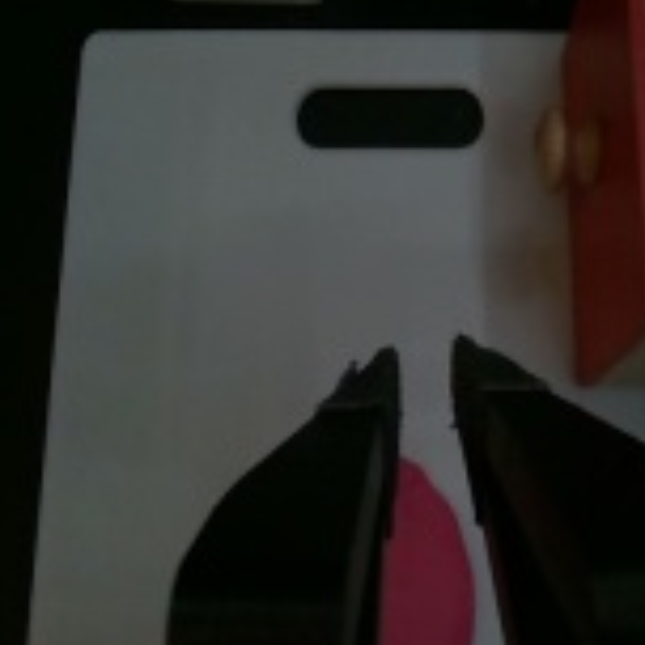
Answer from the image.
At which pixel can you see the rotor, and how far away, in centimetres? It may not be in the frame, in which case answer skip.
skip
depth from camera for the white cutting board at x=214, y=354
It may not be in the frame, in which case answer skip.
27.7 cm.
Find the distance between the surface at x=112, y=112 and the camera.
30.1 cm.
